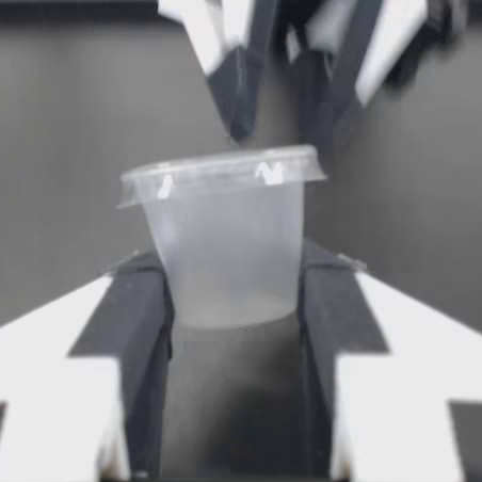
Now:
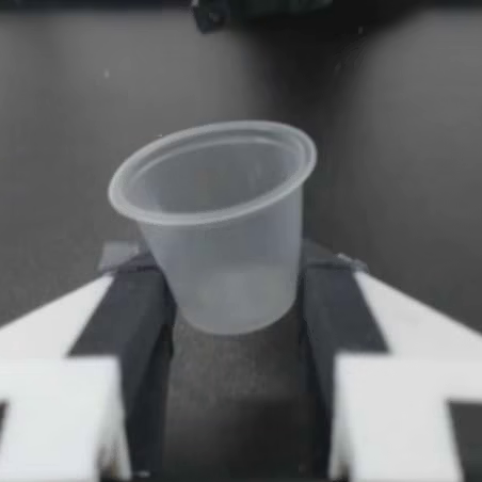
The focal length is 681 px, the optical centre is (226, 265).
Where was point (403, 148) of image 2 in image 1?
[412, 178]
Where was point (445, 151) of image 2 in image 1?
[452, 182]
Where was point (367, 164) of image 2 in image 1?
[378, 194]
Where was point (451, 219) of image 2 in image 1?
[455, 251]
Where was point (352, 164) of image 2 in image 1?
[364, 194]
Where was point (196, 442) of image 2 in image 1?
[219, 462]
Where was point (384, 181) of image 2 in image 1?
[393, 212]
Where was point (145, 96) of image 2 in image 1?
[168, 120]
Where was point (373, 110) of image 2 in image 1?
[385, 138]
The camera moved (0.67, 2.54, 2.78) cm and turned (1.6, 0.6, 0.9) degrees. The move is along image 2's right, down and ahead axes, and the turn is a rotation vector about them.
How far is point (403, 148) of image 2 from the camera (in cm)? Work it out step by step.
Match in image 1: (412, 178)
Lens distortion: small
Corrected for the turn = (412, 178) rotated by (-1.6, -0.6, -0.9) degrees = (403, 195)
Shift in y = 195 - 148 = 47 px
Pixels from centre = 195 - 265 = -70 px
Depth = (focal length · move down - pixels from centre · move ahead) / shift = (681 · 2.54 - (-70) · 2.78) / 47 = (1729.74 - (-194.6)) / 47 = 1924.34 / 47 = 40.9 cm
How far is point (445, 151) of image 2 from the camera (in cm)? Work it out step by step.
Match in image 1: (452, 182)
Lens distortion: small
Corrected for the turn = (452, 182) rotated by (-1.6, -0.6, -0.9) degrees = (442, 198)
Shift in y = 198 - 151 = 47 px
Pixels from centre = 198 - 265 = -67 px
Depth = (focal length · move down - pixels from centre · move ahead) / shift = (681 · 2.54 - (-67) · 2.78) / 47 = (1729.74 - (-186.26)) / 47 = 1916 / 47 = 40.8 cm
